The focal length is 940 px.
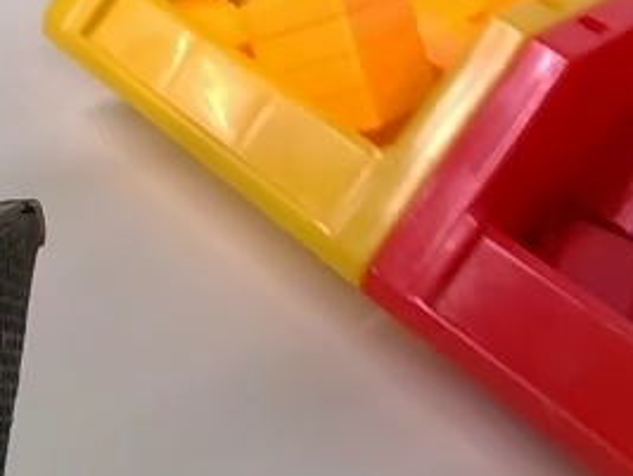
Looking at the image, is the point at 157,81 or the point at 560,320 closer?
the point at 560,320

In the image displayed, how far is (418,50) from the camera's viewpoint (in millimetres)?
242

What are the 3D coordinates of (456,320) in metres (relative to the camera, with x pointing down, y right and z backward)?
(0.017, 0.029, -0.197)

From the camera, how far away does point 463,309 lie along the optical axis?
0.196 m

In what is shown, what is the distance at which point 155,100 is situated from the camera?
23.1cm

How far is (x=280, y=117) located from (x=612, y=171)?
3.32 inches

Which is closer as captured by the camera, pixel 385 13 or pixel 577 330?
pixel 577 330

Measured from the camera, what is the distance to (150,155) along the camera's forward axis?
25.4 cm

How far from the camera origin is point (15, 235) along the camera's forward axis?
9.4 cm

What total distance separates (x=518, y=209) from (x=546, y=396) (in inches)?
1.78

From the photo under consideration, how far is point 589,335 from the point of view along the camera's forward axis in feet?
0.611

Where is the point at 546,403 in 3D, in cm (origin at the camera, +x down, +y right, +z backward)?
(3.2, 4.4, -18.7)

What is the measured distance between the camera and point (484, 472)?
198 mm

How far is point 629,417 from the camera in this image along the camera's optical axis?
0.182 m

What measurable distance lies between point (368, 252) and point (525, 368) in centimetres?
4.0

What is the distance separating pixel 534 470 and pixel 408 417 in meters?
0.028

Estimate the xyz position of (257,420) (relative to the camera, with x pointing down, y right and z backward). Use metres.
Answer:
(0.037, -0.012, -0.195)

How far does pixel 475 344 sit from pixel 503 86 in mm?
54

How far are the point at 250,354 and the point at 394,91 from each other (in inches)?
2.94

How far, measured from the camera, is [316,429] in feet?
0.645
